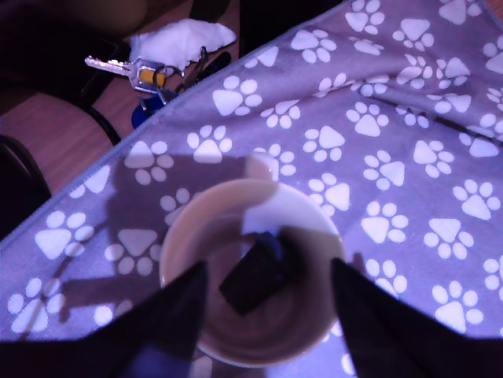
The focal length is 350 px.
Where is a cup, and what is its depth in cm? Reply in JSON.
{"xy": [215, 227], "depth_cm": 19.8}
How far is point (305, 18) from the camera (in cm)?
31.5
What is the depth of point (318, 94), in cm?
27.3
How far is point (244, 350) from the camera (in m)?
0.162
